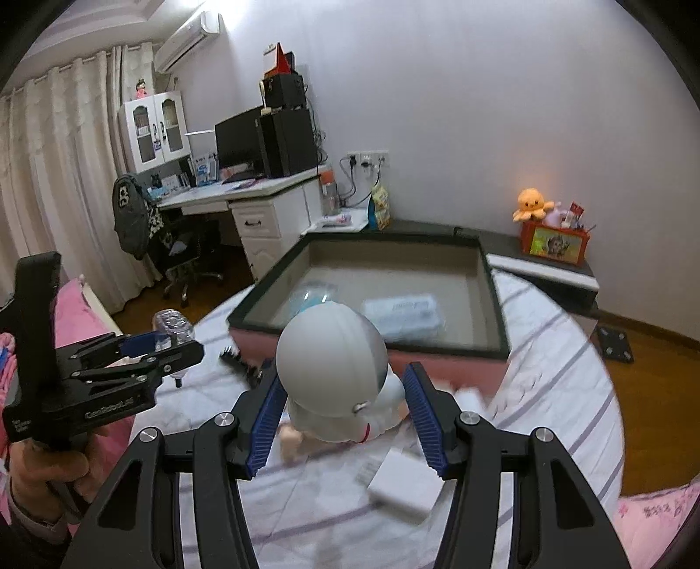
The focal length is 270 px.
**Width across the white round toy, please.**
To fit around the white round toy, the fingers should spread 0.039 metres.

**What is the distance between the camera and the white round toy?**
The camera sees the white round toy at a depth of 0.085 metres.

